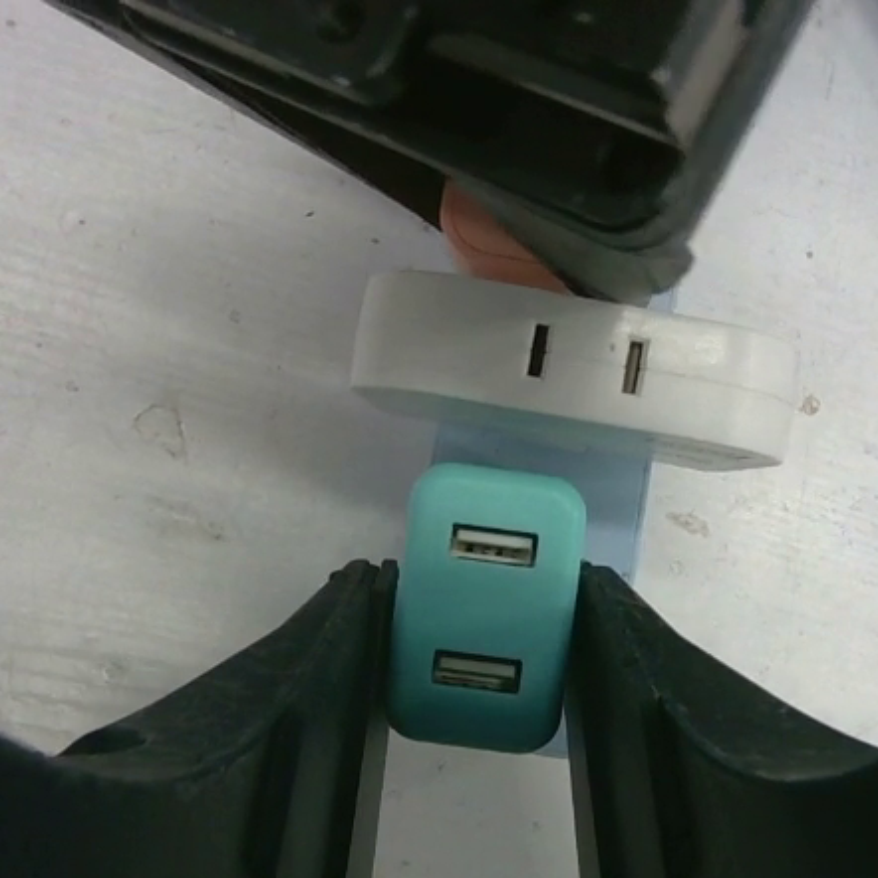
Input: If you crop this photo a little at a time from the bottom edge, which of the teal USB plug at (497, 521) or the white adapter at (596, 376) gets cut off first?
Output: the teal USB plug
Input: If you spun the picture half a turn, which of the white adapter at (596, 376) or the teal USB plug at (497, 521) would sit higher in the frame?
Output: the teal USB plug
